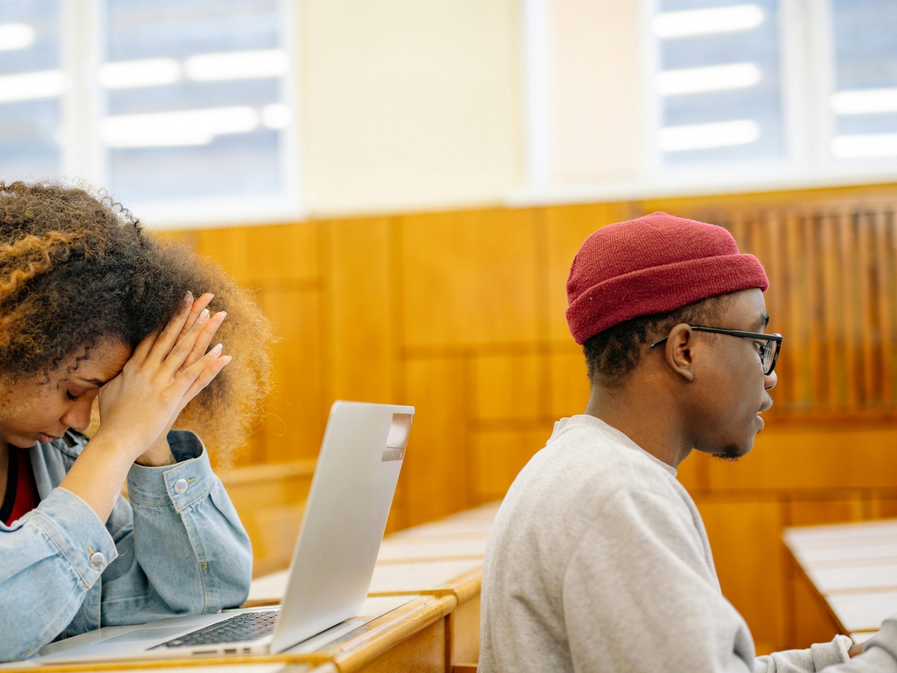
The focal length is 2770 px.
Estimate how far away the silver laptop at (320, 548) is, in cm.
261.7
